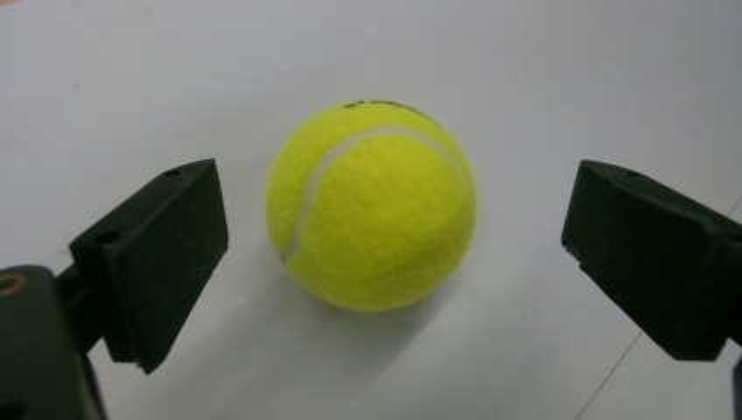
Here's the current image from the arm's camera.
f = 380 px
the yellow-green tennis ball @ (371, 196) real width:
5.9 centimetres.
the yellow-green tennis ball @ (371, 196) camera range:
9.1 centimetres.
